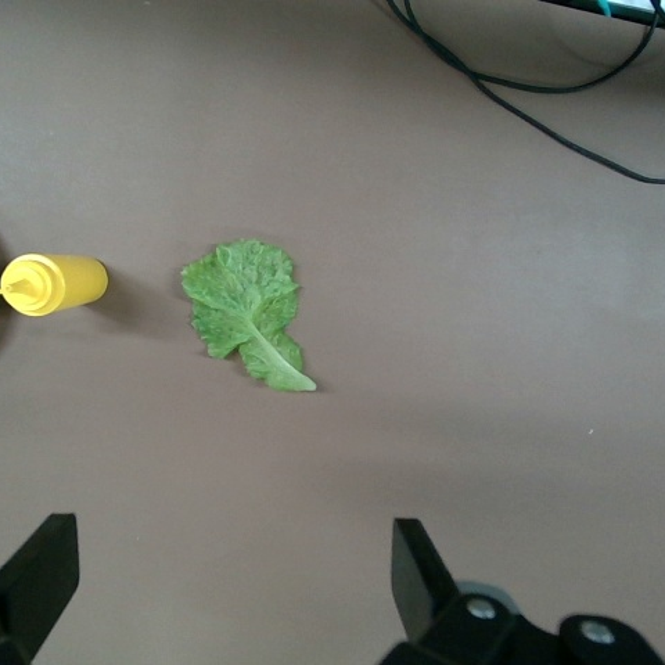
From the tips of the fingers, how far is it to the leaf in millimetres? 388
